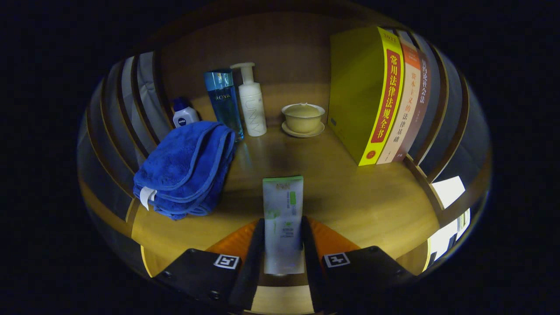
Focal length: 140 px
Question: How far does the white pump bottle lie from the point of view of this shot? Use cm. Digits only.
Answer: 25.8

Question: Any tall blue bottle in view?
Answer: yes

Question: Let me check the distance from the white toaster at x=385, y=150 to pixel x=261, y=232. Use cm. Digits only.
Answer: no white toaster in this image

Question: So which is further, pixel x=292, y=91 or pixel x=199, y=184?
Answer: pixel x=292, y=91

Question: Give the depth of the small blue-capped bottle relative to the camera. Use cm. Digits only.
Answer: 25.3

